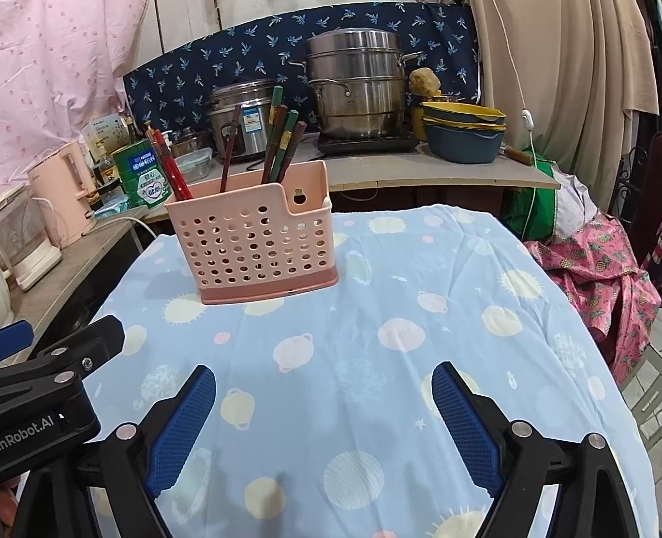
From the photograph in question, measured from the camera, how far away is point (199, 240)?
0.321 meters

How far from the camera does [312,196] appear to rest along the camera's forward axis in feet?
1.222

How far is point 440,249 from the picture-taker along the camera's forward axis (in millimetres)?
426

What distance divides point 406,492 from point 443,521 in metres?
0.039

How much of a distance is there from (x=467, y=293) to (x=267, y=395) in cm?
25.8

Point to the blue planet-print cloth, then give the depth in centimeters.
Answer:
[372,399], 24.3 centimeters

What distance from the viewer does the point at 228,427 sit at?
22.8cm

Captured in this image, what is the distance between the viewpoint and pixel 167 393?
0.847ft

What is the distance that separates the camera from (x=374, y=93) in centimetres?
69.2

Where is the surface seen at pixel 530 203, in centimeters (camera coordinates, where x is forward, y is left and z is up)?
(73.8, -59.4, 20.5)

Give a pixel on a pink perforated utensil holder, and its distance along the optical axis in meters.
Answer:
(253, 237), 0.328 meters

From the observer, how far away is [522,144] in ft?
3.043

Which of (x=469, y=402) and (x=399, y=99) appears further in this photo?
(x=399, y=99)

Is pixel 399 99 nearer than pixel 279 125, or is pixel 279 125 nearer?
pixel 279 125

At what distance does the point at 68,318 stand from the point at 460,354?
757mm

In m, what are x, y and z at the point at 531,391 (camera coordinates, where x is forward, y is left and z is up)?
(0.219, -0.190, -0.111)

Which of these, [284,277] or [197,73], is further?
[197,73]

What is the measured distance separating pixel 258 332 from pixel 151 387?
0.139 m

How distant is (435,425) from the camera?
21.2cm
